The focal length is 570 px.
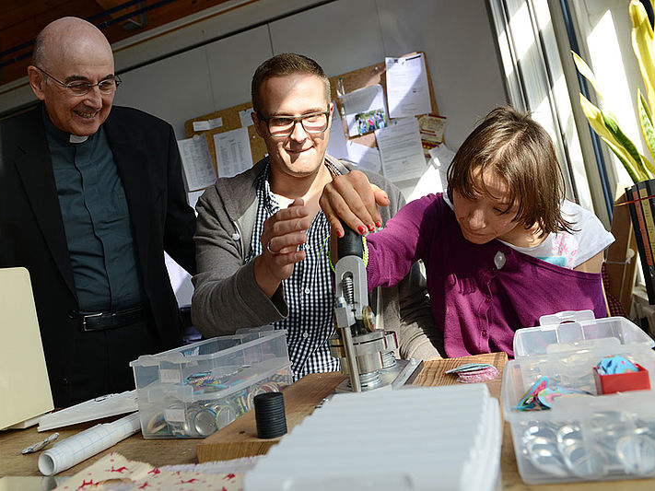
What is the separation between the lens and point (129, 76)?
4.02 meters

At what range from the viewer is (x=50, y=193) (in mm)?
1806

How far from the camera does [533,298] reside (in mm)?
1334

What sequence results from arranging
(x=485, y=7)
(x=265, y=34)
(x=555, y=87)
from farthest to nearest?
1. (x=265, y=34)
2. (x=485, y=7)
3. (x=555, y=87)

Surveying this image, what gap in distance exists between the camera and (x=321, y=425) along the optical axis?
60cm

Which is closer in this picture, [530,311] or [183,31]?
[530,311]

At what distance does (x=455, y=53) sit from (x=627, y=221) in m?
1.66

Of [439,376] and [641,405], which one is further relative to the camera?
[439,376]

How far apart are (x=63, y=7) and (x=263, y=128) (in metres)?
3.26

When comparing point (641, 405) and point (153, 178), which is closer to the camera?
point (641, 405)

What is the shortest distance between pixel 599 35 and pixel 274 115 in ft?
4.11

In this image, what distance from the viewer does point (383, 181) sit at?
1633mm

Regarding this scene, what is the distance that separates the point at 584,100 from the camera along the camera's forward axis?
167 cm

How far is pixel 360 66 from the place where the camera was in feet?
10.8

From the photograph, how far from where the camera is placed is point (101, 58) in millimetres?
1834

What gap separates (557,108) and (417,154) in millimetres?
919

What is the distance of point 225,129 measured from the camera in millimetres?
3698

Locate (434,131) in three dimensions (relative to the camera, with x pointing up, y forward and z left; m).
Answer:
(0.63, 3.13, -0.59)

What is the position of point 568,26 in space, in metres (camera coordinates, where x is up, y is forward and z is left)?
(0.87, 2.26, -0.96)

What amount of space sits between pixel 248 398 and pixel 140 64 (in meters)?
3.48

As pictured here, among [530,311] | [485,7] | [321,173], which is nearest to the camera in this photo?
[530,311]

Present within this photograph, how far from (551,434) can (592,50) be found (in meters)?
1.75

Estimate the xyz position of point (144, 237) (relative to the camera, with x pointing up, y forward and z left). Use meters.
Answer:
(0.03, 1.90, 0.61)
